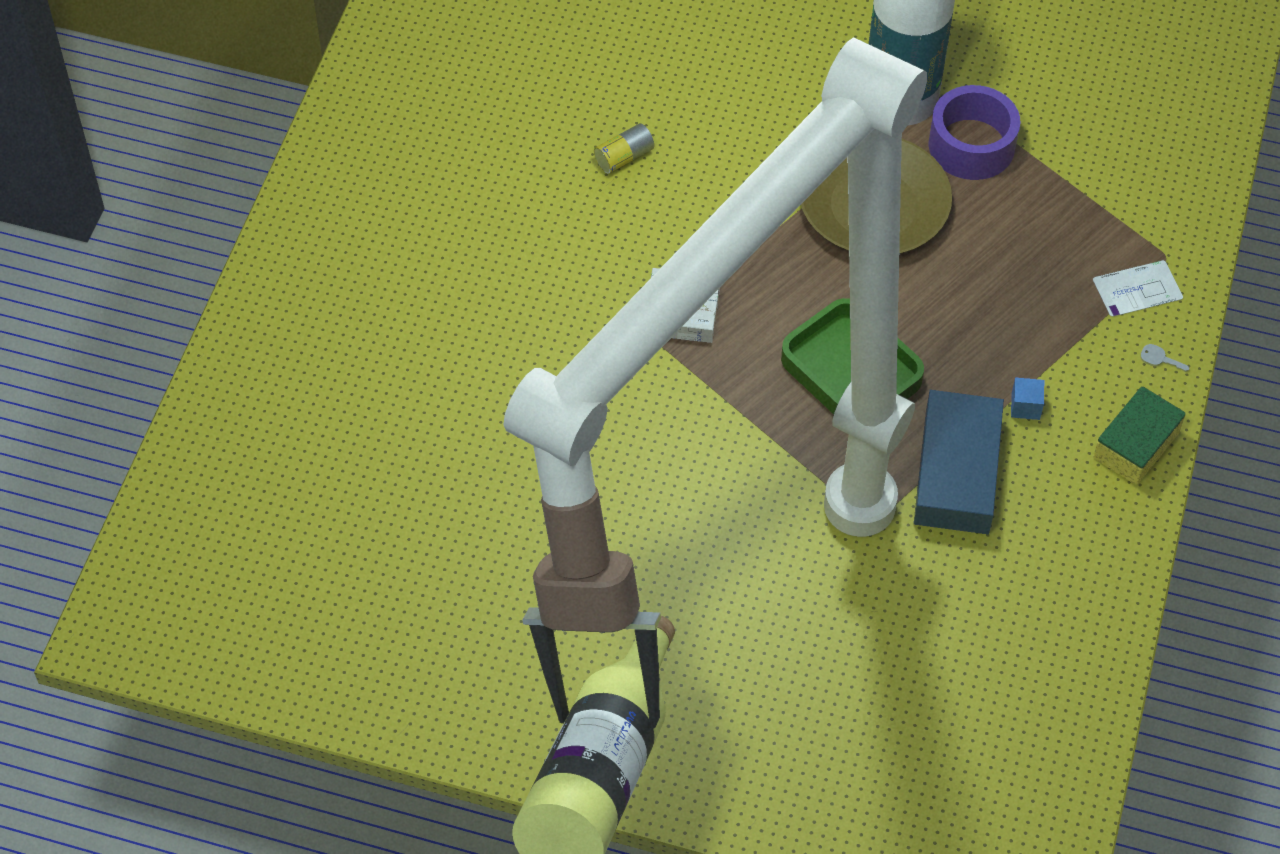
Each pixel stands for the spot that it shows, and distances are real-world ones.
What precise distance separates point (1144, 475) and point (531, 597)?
65.3cm

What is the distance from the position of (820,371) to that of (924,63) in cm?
37.7

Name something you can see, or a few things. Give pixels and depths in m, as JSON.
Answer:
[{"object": "sponge", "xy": [1139, 435], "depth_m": 2.683}]

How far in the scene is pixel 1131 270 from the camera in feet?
9.33

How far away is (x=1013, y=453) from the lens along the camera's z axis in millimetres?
2716

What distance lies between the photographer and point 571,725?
213.3 centimetres

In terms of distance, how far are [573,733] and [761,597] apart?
539 mm

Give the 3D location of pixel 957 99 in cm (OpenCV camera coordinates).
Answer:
(35.8, -37.0, 291.9)

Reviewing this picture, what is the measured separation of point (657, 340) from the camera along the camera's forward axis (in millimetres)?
2005

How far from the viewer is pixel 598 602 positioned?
81.94 inches

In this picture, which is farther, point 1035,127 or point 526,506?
point 1035,127

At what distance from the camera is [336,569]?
263.5 centimetres

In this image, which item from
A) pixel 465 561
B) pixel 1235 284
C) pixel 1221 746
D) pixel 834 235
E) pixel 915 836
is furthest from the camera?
pixel 1235 284

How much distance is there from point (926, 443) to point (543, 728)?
1.636 ft

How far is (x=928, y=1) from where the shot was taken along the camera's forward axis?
109.27 inches

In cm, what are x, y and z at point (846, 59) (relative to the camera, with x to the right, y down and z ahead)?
(15.7, -27.9, 196.0)

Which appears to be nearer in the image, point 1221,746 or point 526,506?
point 526,506

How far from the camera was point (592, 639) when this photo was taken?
8.512 feet
